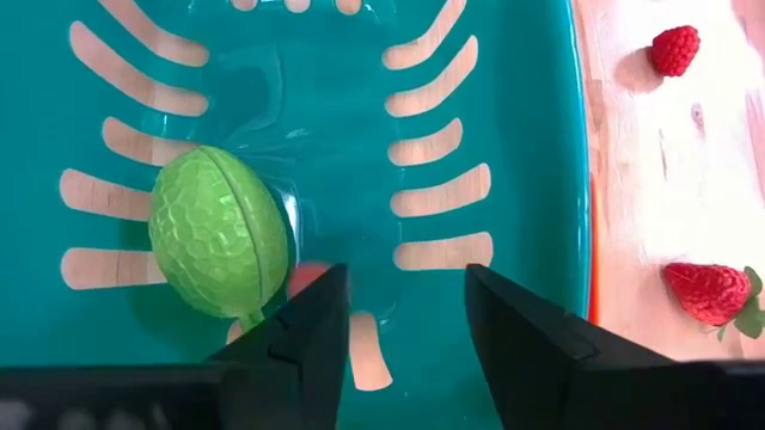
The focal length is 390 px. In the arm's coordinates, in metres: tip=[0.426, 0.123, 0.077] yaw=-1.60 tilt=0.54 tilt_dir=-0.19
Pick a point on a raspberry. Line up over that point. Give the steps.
Raspberry: at (675, 50)
Spot straight below the gripper: (387, 281)
Error right in the image ≈ 0.163 m
Error up in the image ≈ 0.131 m
Image right, in the arm's axes = (cos(yaw), sin(yaw)) = (cos(-1.60), sin(-1.60)) = (-0.029, -1.000)
Image up, in the arm's axes = (-sin(yaw), cos(yaw)) = (1.000, -0.029)
Move = error right * image right + error up * image up = 0.163 * (-0.029, -1.000) + 0.131 * (1.000, -0.029) = (0.126, -0.167) m
Goal = tip + move = (0.426, 0.123) + (0.126, -0.167) = (0.552, -0.044) m
Distance to move = sqrt(0.126^2 + (-0.167)^2) = 0.209 m
Lined up to begin with (within 0.02 m)? 0.209 >= 0.02, so no
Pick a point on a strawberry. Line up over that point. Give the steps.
Strawberry: at (711, 293)
Spot straight below the gripper: (387, 281)
Error right in the image ≈ 0.162 m
Error up in the image ≈ -0.004 m
Image right, in the arm's axes = (cos(yaw), sin(yaw)) = (cos(-1.60), sin(-1.60)) = (-0.029, -1.000)
Image up, in the arm's axes = (-sin(yaw), cos(yaw)) = (1.000, -0.029)
Move = error right * image right + error up * image up = 0.162 * (-0.029, -1.000) + (-0.004) * (1.000, -0.029) = (-0.009, -0.162) m
Goal = tip + move = (0.426, 0.123) + (-0.009, -0.162) = (0.417, -0.039) m
Distance to move = sqrt((-0.009)^2 + (-0.162)^2) = 0.162 m
Lined up to begin with (within 0.02 m)? 0.162 >= 0.02, so no
